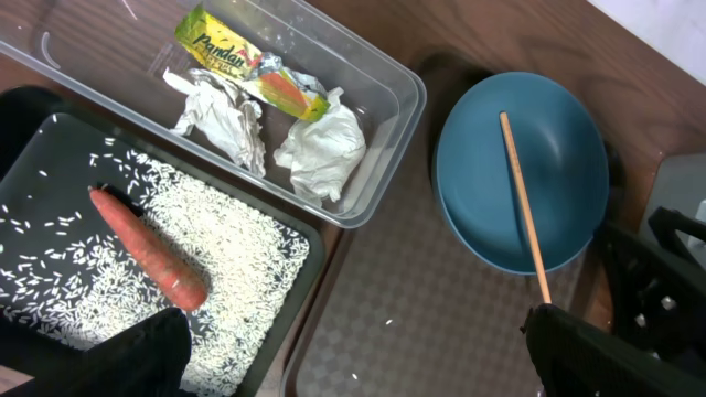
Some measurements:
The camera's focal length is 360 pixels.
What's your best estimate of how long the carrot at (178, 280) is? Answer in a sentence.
The span of the carrot at (178, 280) along its longest direction is 12.8 centimetres.
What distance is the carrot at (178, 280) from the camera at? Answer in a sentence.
The distance between the camera and the carrot at (178, 280) comes out to 29.3 centimetres.
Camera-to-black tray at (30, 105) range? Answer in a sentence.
The estimated depth of the black tray at (30, 105) from the camera is 27.4 centimetres.
